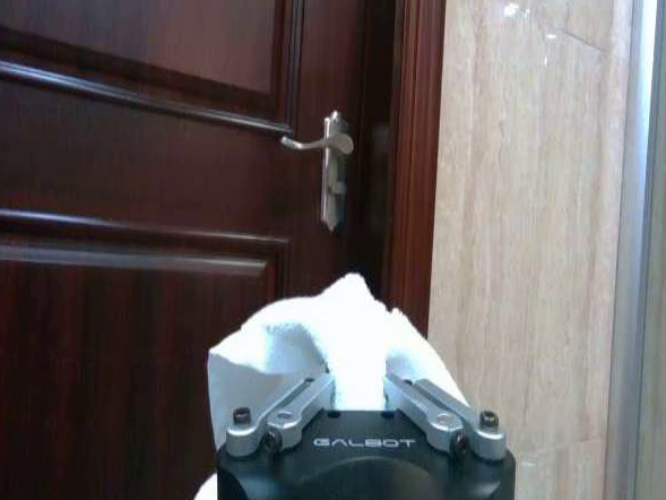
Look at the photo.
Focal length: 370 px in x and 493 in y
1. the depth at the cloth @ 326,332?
193 mm.
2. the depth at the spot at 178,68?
523 mm.
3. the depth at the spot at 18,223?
459 mm.
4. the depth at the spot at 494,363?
639 mm.
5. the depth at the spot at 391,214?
555 mm.
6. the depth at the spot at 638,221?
739 mm.
